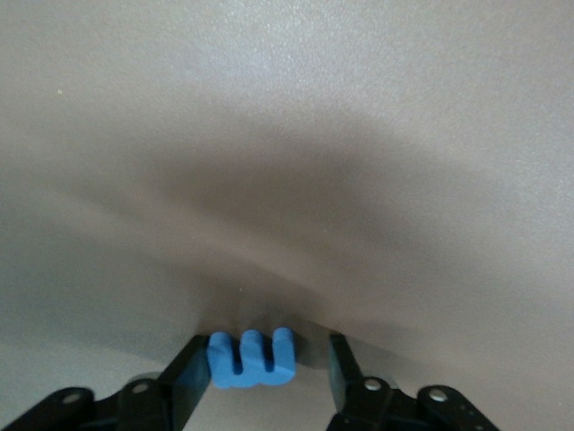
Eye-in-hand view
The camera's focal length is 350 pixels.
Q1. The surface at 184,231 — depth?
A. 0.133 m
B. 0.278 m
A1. A.

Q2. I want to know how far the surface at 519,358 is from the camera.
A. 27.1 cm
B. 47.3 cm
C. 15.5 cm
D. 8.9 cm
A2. C.

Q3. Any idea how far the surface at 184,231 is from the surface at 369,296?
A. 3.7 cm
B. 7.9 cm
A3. B.

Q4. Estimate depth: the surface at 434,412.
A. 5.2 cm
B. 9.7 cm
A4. B.

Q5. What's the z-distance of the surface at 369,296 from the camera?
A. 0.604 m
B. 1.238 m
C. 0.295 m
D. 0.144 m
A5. D.

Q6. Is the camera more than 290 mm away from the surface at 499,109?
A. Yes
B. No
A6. B.

